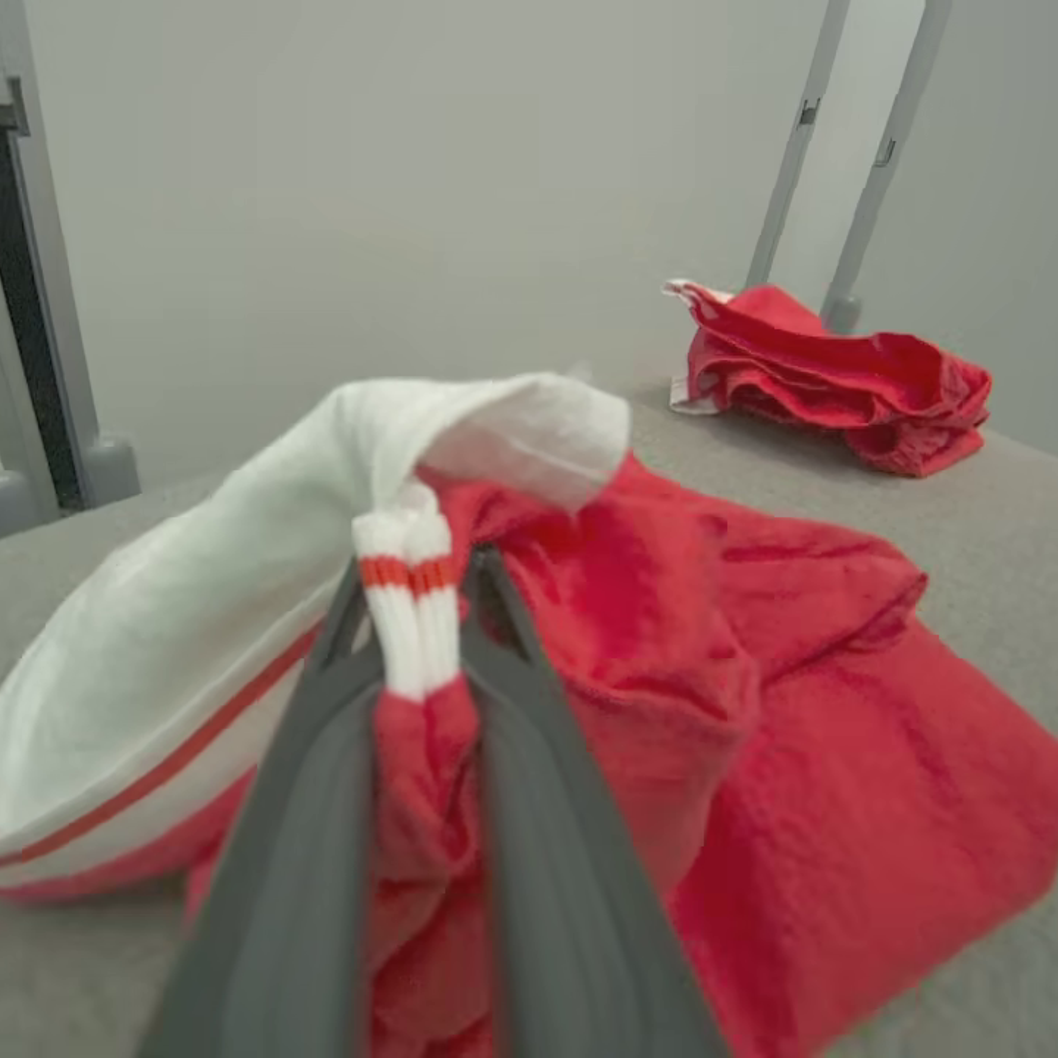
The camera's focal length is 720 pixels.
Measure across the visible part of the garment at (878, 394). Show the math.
True span ≈ 15.4 cm
Endpoints: (696, 331), (978, 430)
Span in the image = √((978 − 696)² + (430 − 331)²) = 299 px
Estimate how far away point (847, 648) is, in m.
0.173
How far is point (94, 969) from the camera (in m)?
0.145
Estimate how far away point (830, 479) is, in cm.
34.8
